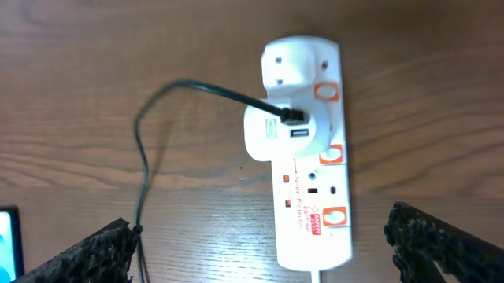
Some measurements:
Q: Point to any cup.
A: I don't see the cup anywhere in the frame.
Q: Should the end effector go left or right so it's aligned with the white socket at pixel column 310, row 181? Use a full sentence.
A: From the hand's current position, the white socket at pixel column 310, row 181 is to the right.
